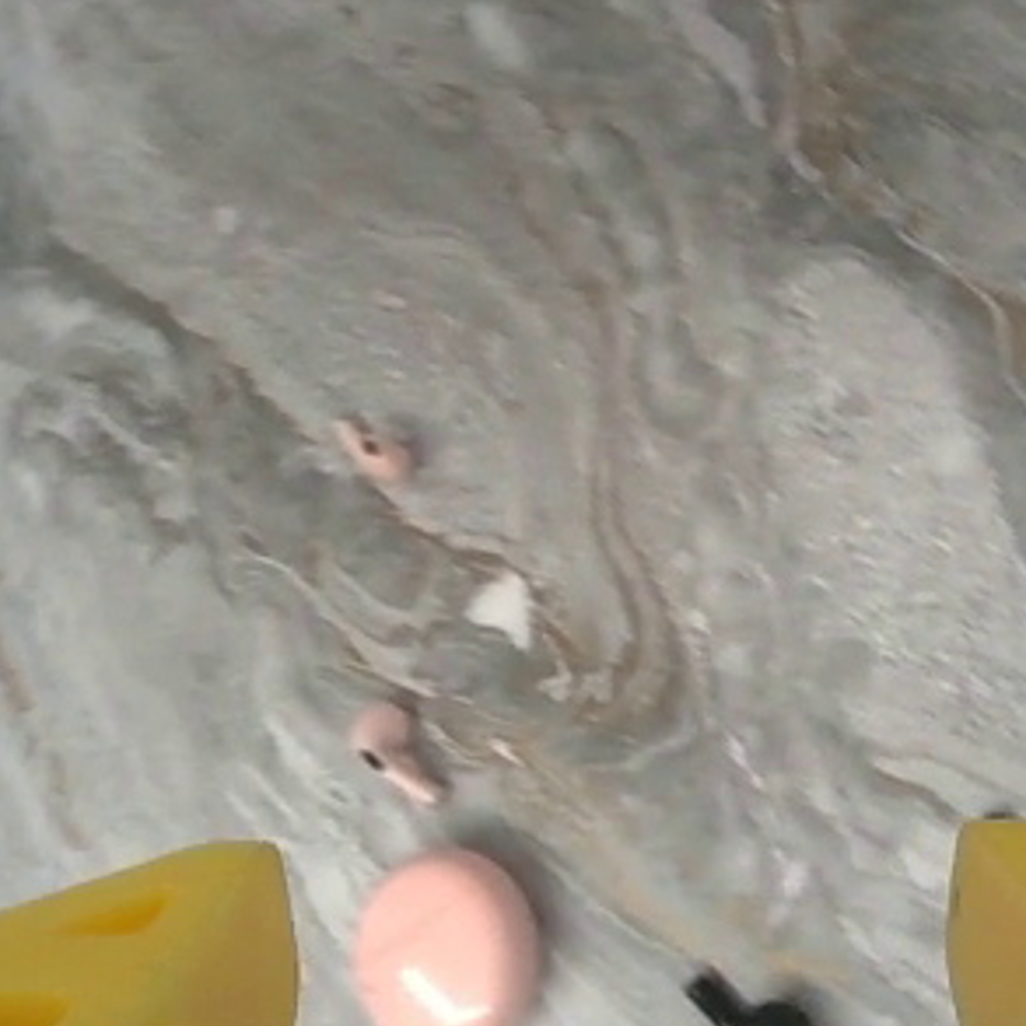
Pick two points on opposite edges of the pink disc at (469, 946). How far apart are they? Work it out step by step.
Actual size ≈ 4.9 cm
Edge pixels: (361, 1001), (533, 915)
Size in pixels = sqrt((533 - 361)^2 + (1001 - 915)^2) = 192 px
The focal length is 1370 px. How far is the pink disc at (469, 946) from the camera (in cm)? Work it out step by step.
Depth = focal length * actual size / size in pixels = 1370 * 4.9 / 192 = 35.0 cm
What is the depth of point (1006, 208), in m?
0.334
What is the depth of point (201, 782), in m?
0.403
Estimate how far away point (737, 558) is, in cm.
34.3
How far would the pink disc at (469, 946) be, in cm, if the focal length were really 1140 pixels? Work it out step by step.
Depth = focal length * actual size / size in pixels = 1140 * 4.9 / 192 = 29.1 cm
